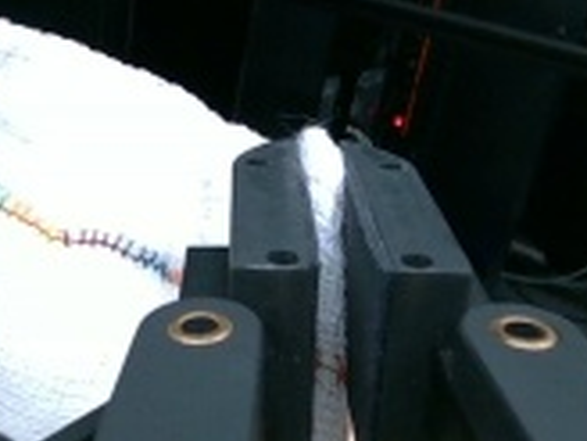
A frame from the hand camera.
Q: Estimate how far from the lens the spot at column 395, row 8 is.
A: Around 119.7 cm.
Q: How far off is the spot at column 377, row 231 from whoever took this picture?
A: Around 8.4 cm.
Q: What depth does the camera see the spot at column 155, row 292 at?
A: Around 12.6 cm.
Q: depth of the spot at column 59, row 116
A: Around 14.4 cm.
Q: depth of the spot at column 87, row 152
A: Around 14.0 cm.
